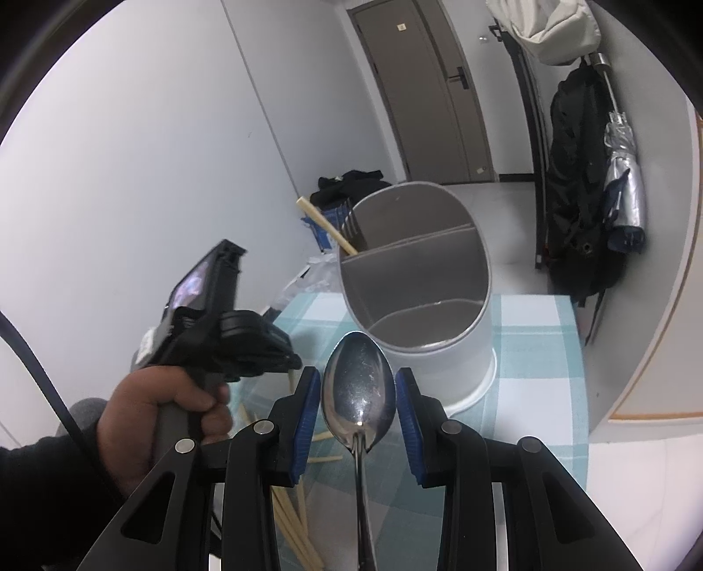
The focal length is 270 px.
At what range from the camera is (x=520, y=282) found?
0.928 m

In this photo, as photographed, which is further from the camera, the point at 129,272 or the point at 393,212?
the point at 129,272

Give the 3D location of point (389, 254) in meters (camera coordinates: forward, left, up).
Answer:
(0.201, -0.023, 0.037)

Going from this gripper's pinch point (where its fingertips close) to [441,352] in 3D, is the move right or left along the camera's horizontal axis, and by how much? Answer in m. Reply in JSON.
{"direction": "right", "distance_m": 0.051}

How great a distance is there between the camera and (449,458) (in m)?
0.064

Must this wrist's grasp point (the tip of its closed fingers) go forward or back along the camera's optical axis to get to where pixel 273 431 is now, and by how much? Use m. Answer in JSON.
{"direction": "back", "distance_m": 0.060}

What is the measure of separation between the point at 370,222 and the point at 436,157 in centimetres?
242.0

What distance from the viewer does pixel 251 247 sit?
1.102m

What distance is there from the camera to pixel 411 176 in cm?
239.2

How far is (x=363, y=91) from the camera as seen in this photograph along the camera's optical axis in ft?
5.965

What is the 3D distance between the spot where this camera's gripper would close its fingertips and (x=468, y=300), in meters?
0.094

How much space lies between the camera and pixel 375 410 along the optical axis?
0.104 m

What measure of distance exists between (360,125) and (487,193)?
3.714ft

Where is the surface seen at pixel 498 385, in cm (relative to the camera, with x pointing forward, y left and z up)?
(22.8, -13.3, -7.7)

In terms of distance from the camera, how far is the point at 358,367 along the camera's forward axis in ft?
0.388

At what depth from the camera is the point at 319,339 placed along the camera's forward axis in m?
0.366

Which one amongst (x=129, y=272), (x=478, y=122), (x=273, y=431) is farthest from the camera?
(x=478, y=122)

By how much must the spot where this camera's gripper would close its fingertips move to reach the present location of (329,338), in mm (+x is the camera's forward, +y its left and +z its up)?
(232, 41, -9)

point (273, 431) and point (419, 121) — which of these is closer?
point (273, 431)

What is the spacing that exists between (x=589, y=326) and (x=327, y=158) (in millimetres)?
1604

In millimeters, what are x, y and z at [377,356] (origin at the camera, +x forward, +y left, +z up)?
(122, -8, -24)

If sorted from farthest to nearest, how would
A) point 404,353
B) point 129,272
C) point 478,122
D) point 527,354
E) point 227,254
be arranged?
1. point 478,122
2. point 129,272
3. point 527,354
4. point 227,254
5. point 404,353

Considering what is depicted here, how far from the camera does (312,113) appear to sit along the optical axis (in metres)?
1.346

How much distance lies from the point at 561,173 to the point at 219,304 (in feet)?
1.661

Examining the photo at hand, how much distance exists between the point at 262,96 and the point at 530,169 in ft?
6.902

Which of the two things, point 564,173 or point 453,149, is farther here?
point 453,149

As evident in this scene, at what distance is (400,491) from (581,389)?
188 millimetres
